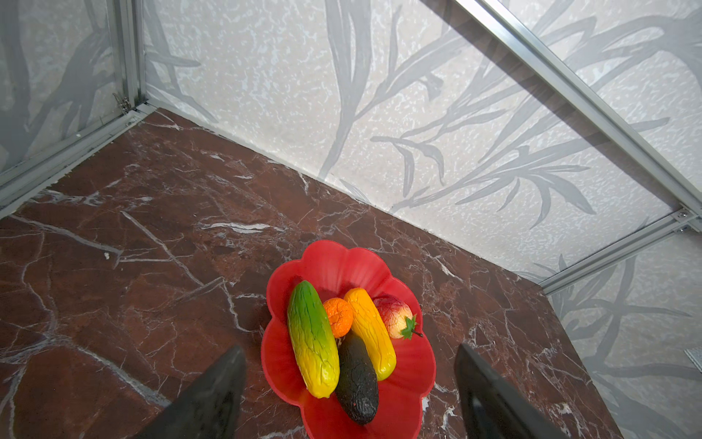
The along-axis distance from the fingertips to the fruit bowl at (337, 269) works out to twenty-seven centimetres.
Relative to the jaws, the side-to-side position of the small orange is one centimetre to the left.
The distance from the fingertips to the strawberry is twenty-nine centimetres.
